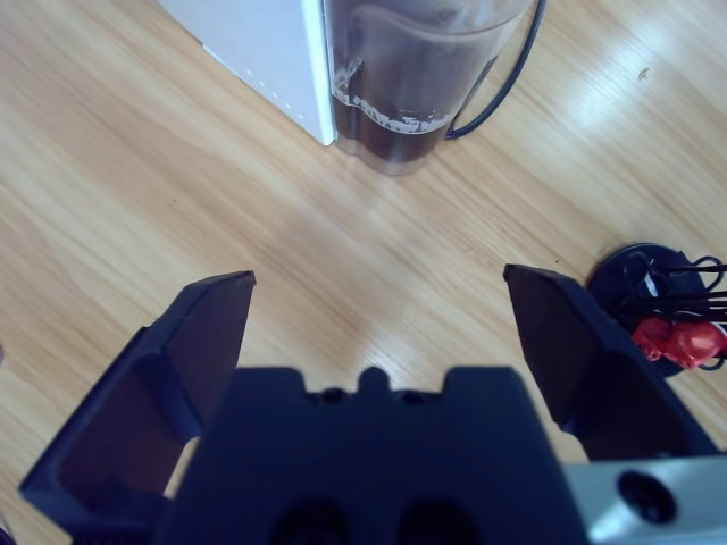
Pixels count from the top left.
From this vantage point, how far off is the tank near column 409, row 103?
approximately 17.0 cm
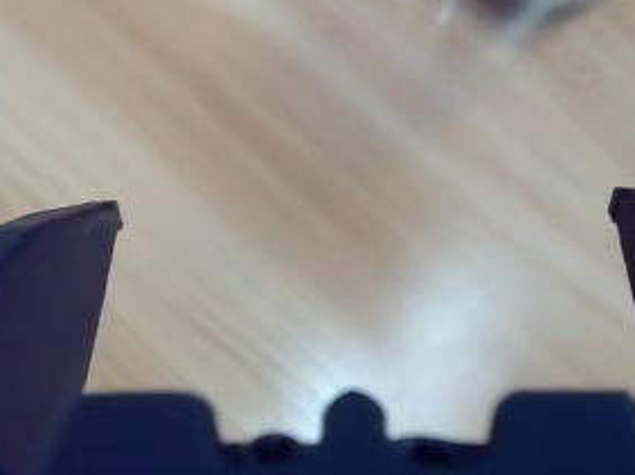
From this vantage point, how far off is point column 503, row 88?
approximately 29.9 cm
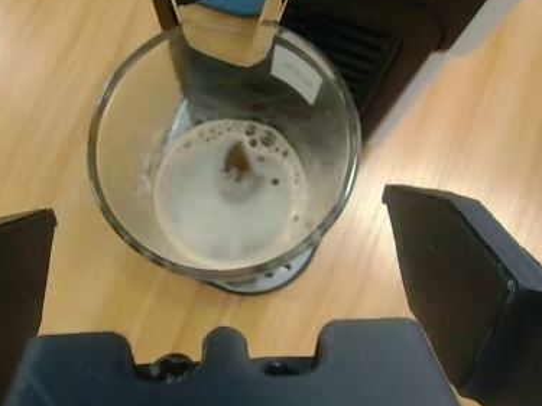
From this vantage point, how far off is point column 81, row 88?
approximately 23.1 cm
